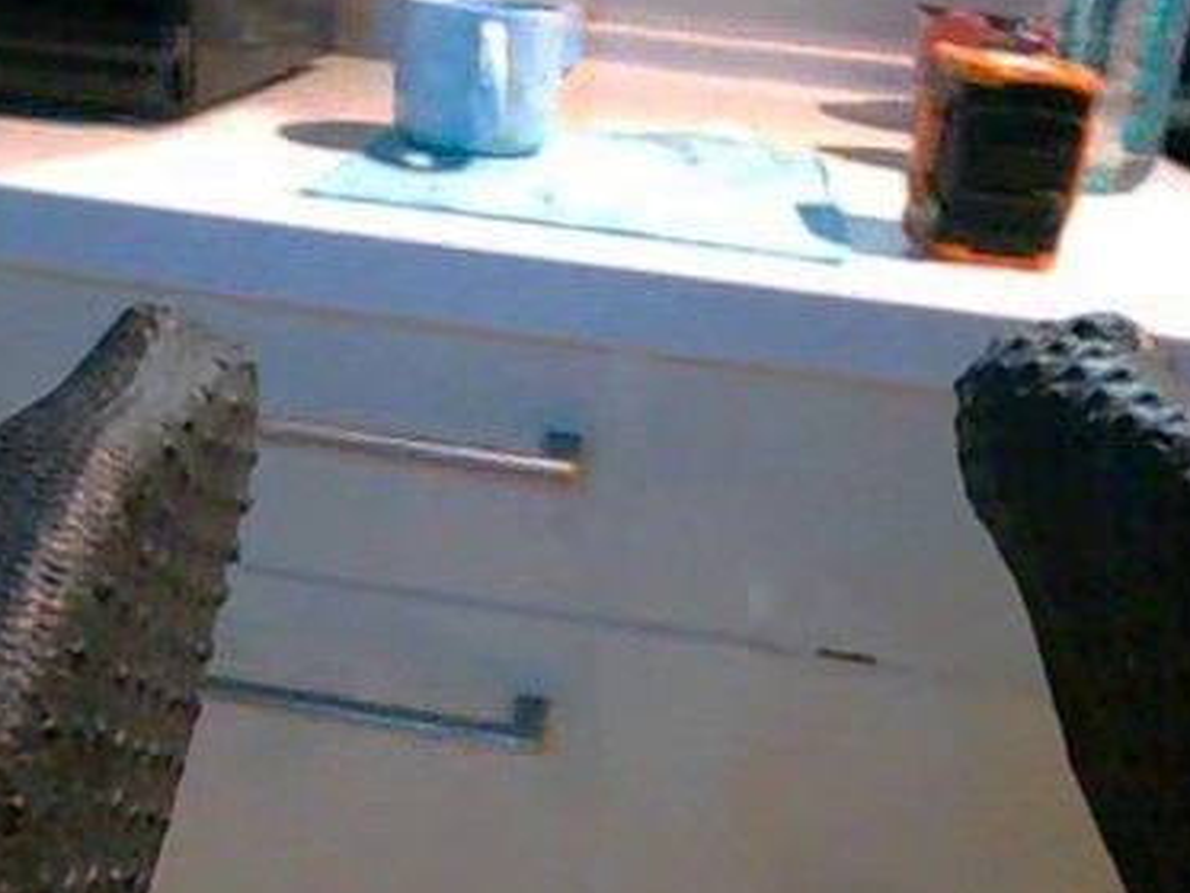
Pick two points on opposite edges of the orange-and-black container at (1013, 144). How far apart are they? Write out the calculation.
Physical span ≈ 6.9 cm
Edge pixels: (914, 127), (1087, 158)
Apparent span = √((1087 − 914)² + (158 − 127)²) = 176 px
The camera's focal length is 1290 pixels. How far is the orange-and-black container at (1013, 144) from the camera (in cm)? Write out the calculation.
Distance from the camera = focal length × physical span / apparent span = 1290 × 6.9 / 176 = 50.6 cm
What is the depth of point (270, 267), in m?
0.478
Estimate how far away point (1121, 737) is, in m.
0.078
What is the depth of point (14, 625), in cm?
6.5
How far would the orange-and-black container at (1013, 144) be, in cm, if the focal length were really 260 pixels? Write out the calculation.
Distance from the camera = focal length × physical span / apparent span = 260 × 6.9 / 176 = 10.2 cm
